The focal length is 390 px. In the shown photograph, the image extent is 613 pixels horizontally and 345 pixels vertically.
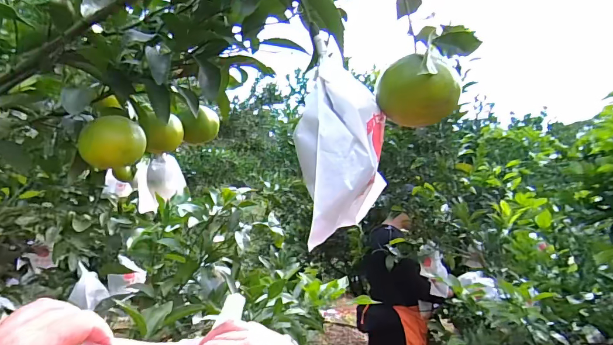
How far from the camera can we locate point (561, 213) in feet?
4.925

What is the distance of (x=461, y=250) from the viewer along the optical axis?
1477 millimetres

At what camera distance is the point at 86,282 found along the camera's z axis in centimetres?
80.6

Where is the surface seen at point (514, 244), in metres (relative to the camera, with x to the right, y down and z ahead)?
(0.805, 0.277, 1.490)

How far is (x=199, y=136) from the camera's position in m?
0.611

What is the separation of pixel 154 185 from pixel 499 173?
139.4cm

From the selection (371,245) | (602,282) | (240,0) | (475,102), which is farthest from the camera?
(475,102)

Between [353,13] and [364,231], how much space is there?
1491 millimetres

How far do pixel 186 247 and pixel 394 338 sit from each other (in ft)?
4.091

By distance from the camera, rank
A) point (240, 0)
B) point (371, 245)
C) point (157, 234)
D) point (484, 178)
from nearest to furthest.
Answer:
point (240, 0), point (157, 234), point (484, 178), point (371, 245)

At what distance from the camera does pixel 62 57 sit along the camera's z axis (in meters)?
0.404

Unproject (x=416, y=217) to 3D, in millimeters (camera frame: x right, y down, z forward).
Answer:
(430, 175, 1502)

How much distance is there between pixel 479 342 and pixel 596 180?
23.26 inches

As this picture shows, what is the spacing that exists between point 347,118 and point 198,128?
34.1 cm

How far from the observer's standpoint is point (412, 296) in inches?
66.44

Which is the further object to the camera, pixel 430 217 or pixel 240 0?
pixel 430 217

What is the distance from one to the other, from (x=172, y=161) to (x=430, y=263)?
1.065 meters

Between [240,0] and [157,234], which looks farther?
[157,234]

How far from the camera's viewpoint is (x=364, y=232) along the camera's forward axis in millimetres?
2005

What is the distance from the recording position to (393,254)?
144.2cm

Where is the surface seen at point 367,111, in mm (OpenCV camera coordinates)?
(52, -52, 327)

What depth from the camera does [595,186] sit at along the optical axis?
1148 millimetres
